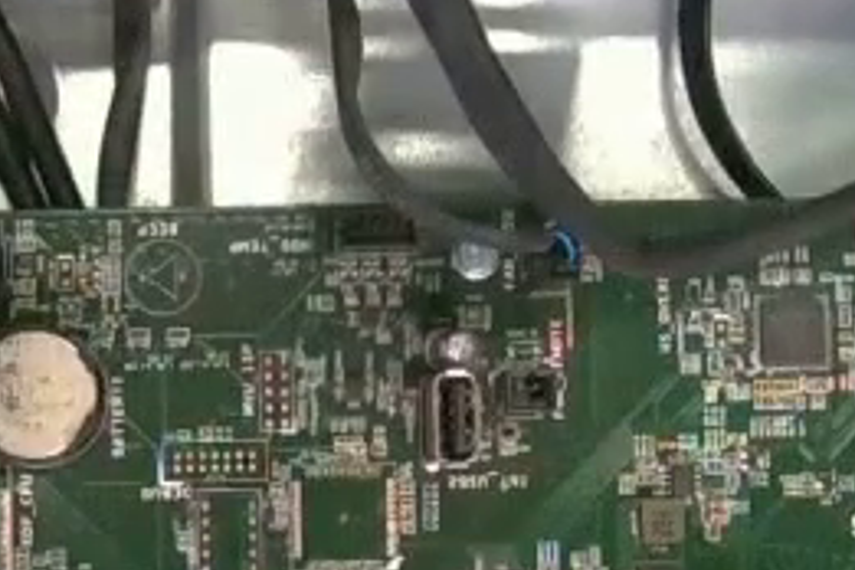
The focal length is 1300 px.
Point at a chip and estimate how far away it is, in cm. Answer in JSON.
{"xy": [794, 322], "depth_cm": 21.4}
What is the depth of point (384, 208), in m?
0.212
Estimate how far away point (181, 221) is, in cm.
21.2
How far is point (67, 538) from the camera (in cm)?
21.0
